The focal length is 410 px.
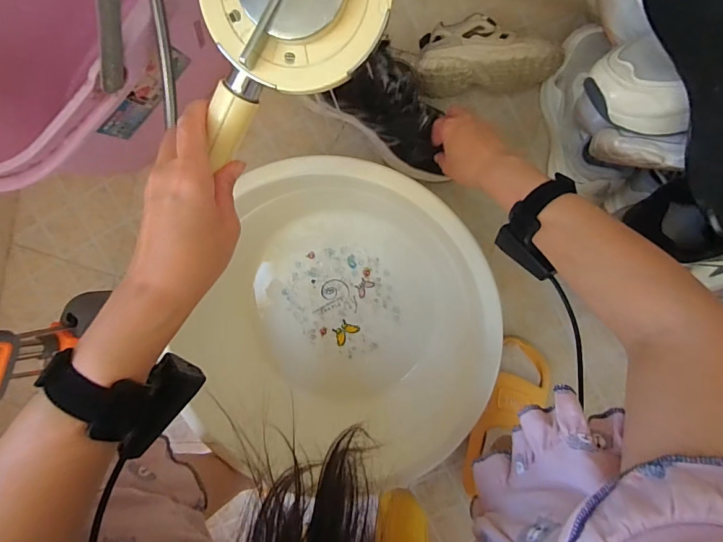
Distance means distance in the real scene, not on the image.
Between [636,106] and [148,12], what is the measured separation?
479mm

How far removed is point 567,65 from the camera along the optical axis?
557mm

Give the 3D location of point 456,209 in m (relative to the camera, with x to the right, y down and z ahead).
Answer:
(0.150, -0.097, 0.642)

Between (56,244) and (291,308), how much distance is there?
428mm

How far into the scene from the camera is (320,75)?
26.1 cm

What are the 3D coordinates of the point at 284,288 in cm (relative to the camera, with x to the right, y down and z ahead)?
(-12.9, 2.8, 68.1)

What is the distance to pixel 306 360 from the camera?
693 millimetres

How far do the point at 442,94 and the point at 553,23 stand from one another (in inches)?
7.44

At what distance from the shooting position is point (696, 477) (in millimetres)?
195

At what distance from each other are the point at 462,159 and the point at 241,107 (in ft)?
0.843

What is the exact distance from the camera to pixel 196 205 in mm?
257

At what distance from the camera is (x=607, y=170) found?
1.748 ft

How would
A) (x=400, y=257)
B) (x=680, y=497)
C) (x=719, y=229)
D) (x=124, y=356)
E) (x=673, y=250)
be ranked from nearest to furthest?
(x=680, y=497), (x=124, y=356), (x=719, y=229), (x=673, y=250), (x=400, y=257)

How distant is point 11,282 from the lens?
0.716 m

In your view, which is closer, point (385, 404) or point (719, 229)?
point (719, 229)

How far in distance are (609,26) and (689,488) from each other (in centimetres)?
45.3

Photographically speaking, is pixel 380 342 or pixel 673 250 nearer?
pixel 673 250

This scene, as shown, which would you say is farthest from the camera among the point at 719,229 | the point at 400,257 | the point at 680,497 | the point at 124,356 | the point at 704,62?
the point at 400,257

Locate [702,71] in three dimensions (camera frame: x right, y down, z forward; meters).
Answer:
(0.293, -0.172, 0.351)

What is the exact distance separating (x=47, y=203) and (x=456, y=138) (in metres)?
0.687

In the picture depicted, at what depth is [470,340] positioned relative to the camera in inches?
21.27

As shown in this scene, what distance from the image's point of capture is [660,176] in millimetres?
524
